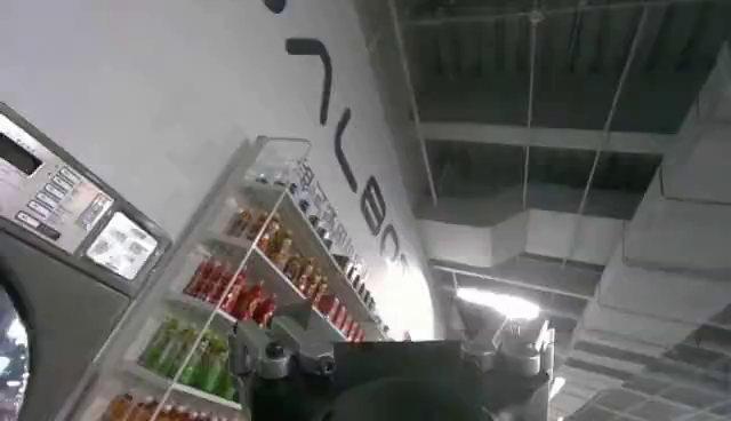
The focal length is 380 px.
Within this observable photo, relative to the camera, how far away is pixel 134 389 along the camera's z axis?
1337 mm

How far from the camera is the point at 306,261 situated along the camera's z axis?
2005 millimetres

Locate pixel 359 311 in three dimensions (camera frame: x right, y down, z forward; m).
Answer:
(-0.078, 0.672, 2.726)

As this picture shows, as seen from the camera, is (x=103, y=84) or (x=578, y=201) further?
(x=578, y=201)

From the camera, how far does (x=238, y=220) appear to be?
1.702 metres

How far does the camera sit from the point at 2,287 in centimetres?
47.5

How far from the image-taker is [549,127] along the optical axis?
327.9 cm

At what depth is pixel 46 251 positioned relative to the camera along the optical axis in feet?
1.663

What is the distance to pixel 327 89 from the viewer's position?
247.3 centimetres

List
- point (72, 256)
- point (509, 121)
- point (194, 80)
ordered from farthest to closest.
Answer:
point (509, 121) → point (194, 80) → point (72, 256)

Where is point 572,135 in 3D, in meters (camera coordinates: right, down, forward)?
(1.743, -0.706, 3.231)

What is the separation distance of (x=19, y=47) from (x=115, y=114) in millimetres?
289

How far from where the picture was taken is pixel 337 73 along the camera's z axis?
2571 mm

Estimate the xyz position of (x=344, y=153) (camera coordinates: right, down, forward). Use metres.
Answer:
(-0.188, -0.468, 2.774)

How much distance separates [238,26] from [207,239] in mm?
985

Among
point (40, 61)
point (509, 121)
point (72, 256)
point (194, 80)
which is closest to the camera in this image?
point (72, 256)

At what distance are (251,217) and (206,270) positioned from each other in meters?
0.294

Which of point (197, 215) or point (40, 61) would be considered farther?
point (197, 215)

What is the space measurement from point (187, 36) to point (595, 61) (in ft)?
10.271

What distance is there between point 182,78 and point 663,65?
345.1cm

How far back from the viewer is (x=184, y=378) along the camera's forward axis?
4.625ft

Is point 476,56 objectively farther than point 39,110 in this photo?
Yes

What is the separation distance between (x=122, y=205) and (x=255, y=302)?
1.138 metres
